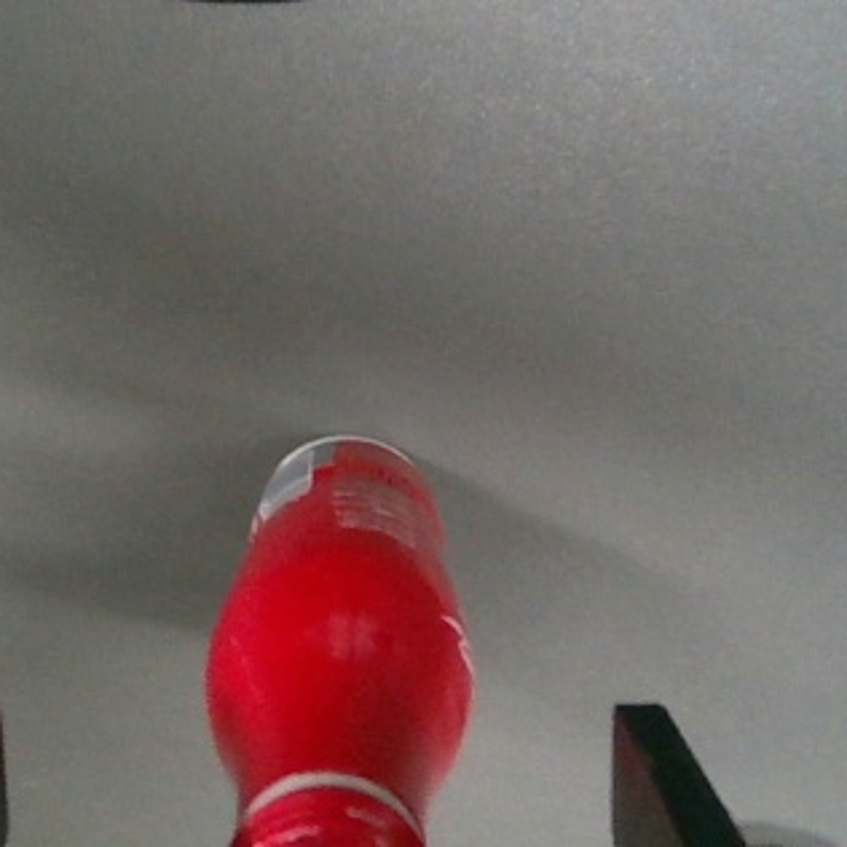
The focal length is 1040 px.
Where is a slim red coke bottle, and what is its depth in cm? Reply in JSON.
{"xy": [339, 674], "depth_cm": 16.5}
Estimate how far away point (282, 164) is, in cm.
28.8
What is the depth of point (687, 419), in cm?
30.0
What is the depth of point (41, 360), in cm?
29.5
